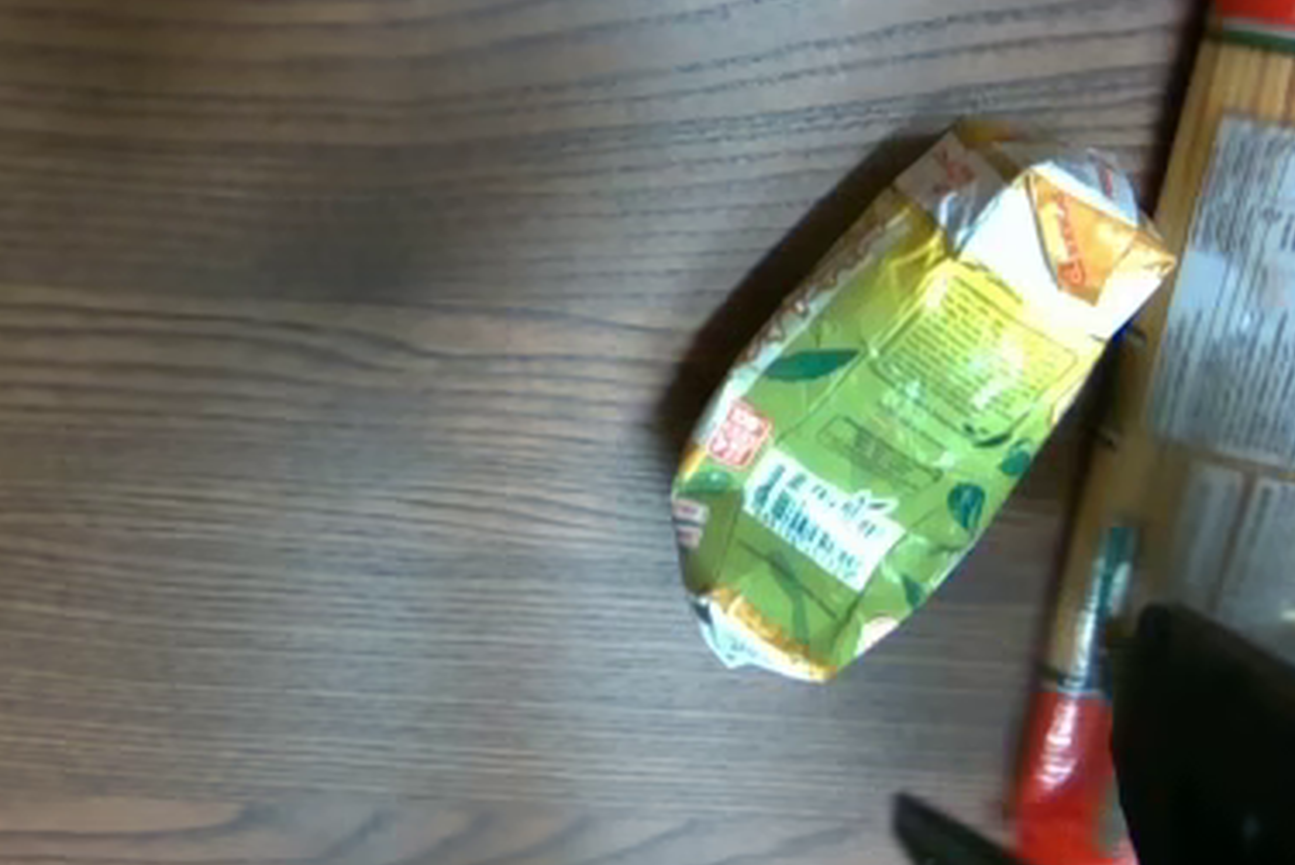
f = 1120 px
Measure the width of the green packet seen at (900, 387) from the image. Report lengths in centimetres.
6.4cm
How long is the green packet seen at (900, 387) from one end to the other? Report lengths in centimetres.
13.9cm
I'd like the distance from the camera to the green packet seen at (900, 387). Report lengths in centimetres.
24.5cm
